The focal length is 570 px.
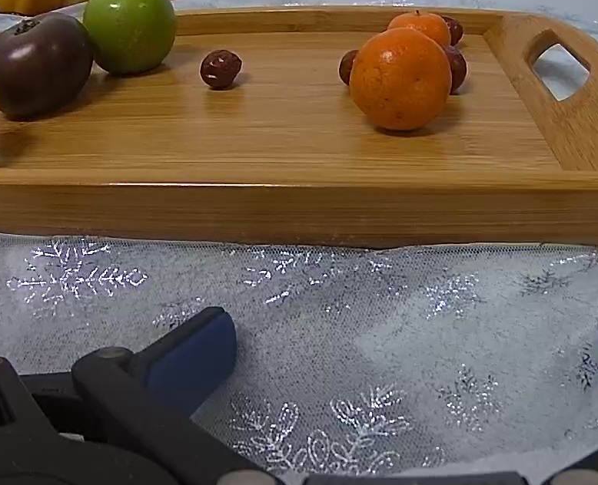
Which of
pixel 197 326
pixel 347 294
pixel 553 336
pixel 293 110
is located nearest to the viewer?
pixel 197 326

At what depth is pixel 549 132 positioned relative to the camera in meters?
0.22

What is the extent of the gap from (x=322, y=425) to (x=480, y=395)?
40 mm

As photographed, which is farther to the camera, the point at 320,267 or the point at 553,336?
the point at 320,267

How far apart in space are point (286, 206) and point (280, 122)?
90mm

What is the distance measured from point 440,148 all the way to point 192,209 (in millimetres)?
104

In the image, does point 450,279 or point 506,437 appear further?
point 450,279

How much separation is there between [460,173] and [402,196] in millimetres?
19

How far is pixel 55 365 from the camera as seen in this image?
0.15 m

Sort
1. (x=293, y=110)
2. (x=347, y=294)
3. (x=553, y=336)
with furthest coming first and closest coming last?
(x=293, y=110)
(x=347, y=294)
(x=553, y=336)

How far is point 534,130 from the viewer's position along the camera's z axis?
0.753ft

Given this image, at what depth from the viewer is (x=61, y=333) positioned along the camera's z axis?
6.44 inches

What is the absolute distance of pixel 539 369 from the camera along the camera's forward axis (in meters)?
0.14

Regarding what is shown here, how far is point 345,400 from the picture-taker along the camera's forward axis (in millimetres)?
141

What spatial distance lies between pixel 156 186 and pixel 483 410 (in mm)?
115

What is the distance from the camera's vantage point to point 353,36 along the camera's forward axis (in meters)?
0.37

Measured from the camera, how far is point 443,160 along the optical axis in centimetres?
21.3

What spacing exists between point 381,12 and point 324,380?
300 mm

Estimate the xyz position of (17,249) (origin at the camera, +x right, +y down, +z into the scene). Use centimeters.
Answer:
(-10.5, 0.5, 19.3)

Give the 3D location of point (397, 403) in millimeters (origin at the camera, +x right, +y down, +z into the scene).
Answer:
(23, 41, 138)

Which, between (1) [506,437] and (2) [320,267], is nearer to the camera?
(1) [506,437]

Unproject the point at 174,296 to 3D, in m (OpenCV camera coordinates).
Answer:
(-0.038, 0.017, 0.171)

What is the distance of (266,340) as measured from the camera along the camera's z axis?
0.16 metres
